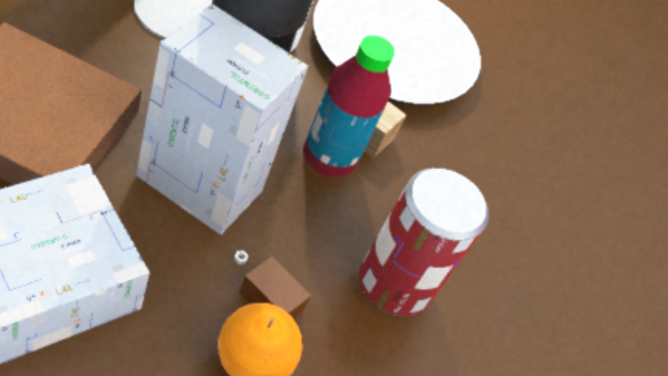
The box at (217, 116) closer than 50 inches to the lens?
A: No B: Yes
B: Yes
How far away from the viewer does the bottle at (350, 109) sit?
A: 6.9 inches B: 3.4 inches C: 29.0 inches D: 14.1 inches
C: 29.0 inches
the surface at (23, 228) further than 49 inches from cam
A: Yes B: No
B: No
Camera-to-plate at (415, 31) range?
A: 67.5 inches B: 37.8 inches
B: 37.8 inches
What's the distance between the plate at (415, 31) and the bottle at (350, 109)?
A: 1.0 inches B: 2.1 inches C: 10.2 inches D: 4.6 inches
C: 10.2 inches
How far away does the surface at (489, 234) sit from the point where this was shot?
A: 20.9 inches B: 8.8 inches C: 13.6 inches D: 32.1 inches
D: 32.1 inches
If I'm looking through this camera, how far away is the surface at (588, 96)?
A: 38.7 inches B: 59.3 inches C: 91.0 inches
A: 38.7 inches
